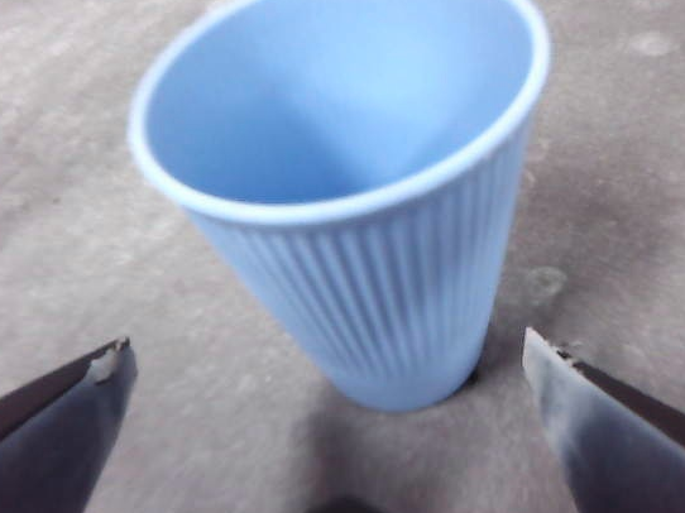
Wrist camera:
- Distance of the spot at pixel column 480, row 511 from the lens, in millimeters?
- 156 millimeters
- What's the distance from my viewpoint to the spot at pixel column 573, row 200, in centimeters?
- 21.5 centimeters
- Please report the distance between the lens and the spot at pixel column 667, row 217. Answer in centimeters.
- 20.2 centimeters
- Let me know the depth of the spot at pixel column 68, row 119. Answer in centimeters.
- 32.4 centimeters
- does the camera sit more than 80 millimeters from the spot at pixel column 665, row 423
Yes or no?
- Yes
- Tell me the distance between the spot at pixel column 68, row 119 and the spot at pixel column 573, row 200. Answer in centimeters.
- 27.2 centimeters
